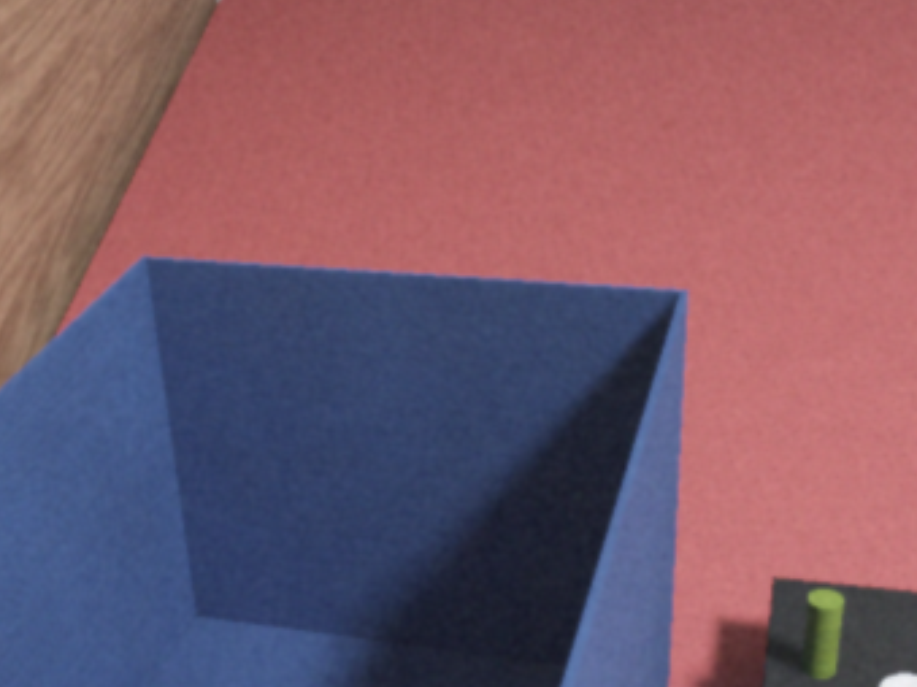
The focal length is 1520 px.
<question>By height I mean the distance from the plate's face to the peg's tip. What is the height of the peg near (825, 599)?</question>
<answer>0.028 meters.</answer>
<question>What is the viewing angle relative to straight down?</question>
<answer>64°.</answer>
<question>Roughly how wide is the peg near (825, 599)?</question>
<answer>0.011 meters.</answer>
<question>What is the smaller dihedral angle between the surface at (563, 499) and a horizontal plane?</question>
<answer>90°.</answer>
